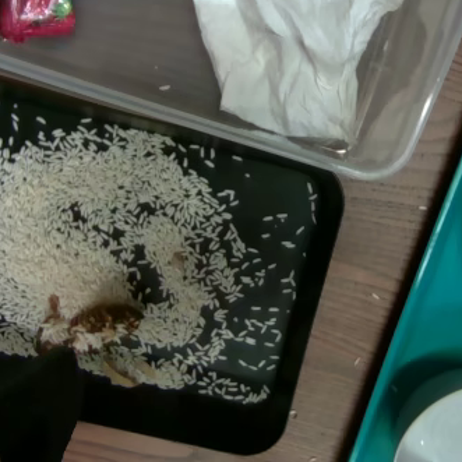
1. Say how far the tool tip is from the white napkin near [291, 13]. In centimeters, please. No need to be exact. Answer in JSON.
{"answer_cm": 22}
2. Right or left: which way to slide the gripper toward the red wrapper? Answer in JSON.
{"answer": "left"}
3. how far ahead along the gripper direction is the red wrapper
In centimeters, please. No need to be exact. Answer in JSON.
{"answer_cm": 21}
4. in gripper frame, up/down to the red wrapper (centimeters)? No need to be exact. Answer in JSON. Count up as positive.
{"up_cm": 7}
